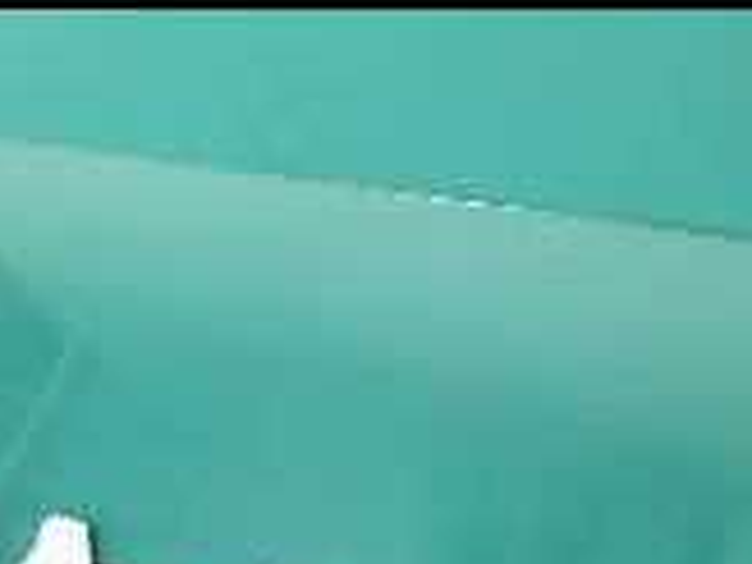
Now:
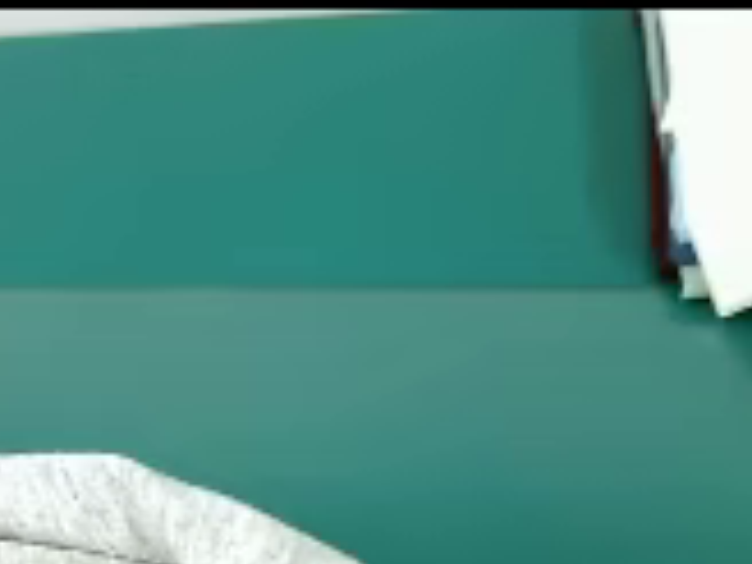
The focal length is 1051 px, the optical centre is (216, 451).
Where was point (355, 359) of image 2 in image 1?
[691, 329]
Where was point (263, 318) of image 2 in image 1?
[574, 254]
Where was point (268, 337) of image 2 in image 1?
[577, 280]
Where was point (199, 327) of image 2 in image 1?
[489, 255]
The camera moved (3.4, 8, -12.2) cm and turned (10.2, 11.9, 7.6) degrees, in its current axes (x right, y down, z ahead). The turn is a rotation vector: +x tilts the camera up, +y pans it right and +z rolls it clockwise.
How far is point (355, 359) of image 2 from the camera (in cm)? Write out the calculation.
Same point in image 1: (691, 329)
Lens distortion: small
With the camera's turn undone = (691, 329) rotated by (-10.2, -11.9, -7.6) degrees = (438, 475)
Parallax in y = 475 − 359 = 116 px
Pixels from centre = 475 − 451 = 24 px
Depth = (focal length × move down − pixels from centre × move ahead) / parallax = (1051 × 8 − 24 × (-12.2)) / 116 = (8408 − (-292.8)) / 116 = 8700.8 / 116 = 75.0 cm
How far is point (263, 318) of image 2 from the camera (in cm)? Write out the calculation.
Same point in image 1: (574, 254)
Lens distortion: small
With the camera's turn undone = (574, 254) rotated by (-10.2, -11.9, -7.6) degrees = (324, 419)
Parallax in y = 419 − 318 = 101 px
Pixels from centre = 419 − 451 = -32 px
Depth = (focal length × move down − pixels from centre × move ahead) / parallax = (1051 × 8 − (-32) × (-12.2)) / 101 = (8408 − 390.4) / 101 = 8017.6 / 101 = 79.4 cm
